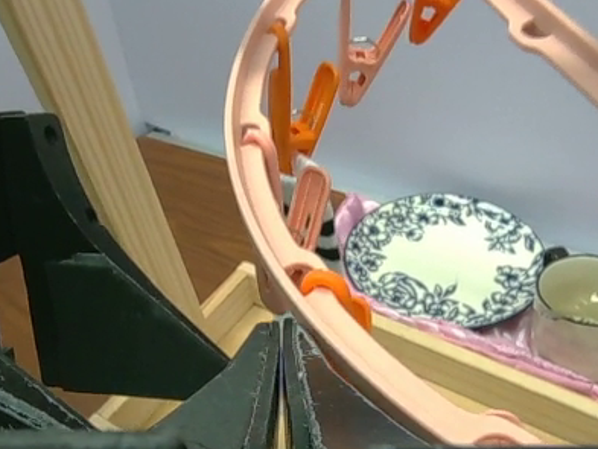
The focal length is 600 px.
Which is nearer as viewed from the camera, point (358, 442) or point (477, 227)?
point (358, 442)

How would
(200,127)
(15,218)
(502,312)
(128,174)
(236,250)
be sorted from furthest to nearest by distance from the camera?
(200,127) → (236,250) → (502,312) → (128,174) → (15,218)

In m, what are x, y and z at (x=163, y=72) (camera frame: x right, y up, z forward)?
(-0.211, 0.235, 0.936)

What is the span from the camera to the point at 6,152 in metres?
0.20

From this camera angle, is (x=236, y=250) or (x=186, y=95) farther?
(x=186, y=95)

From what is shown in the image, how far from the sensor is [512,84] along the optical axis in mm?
647

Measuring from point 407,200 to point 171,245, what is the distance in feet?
1.15

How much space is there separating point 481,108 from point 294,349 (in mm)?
620

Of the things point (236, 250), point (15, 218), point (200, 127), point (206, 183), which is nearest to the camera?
point (15, 218)

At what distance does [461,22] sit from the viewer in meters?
0.64

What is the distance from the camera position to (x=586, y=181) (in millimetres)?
659

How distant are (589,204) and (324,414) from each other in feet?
2.20

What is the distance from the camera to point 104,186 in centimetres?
41.0

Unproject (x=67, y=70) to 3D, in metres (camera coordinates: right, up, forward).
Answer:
(-0.139, 0.092, 0.361)

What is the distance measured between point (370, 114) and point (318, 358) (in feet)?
2.24

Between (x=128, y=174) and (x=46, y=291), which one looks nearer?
(x=46, y=291)

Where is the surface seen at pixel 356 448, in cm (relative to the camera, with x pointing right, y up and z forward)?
(0.7, -2.7, 7.1)

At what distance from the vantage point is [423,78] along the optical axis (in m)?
0.70

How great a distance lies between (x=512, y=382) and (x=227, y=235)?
1.311 feet

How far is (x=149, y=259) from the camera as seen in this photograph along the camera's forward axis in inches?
18.49

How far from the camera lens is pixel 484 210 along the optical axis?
0.72m

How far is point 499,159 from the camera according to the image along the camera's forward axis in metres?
0.70

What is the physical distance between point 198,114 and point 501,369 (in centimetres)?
62.2
